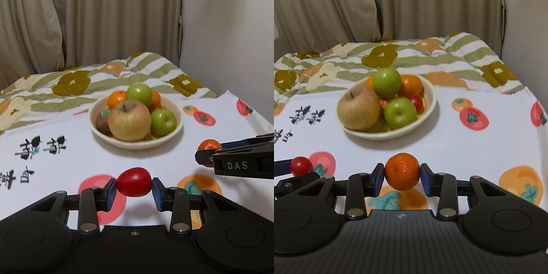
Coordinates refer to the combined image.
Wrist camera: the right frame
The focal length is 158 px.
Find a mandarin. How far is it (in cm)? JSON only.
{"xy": [402, 171], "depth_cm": 12.9}
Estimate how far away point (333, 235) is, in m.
0.041
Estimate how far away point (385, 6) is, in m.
0.932
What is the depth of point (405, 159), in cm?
13.6
